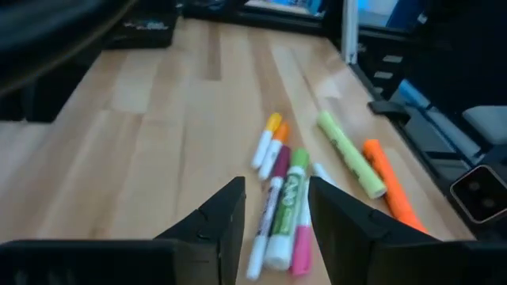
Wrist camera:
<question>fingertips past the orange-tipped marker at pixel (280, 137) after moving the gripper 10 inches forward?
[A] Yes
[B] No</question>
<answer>[A] Yes</answer>
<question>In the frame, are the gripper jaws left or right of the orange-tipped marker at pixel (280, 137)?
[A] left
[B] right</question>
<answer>[A] left</answer>
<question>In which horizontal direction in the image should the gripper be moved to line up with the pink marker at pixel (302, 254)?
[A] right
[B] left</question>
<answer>[A] right</answer>
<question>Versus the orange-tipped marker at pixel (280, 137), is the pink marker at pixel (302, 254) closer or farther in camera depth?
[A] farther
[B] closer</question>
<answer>[B] closer</answer>
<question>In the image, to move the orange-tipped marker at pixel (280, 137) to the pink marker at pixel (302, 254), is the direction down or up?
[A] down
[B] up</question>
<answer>[A] down</answer>
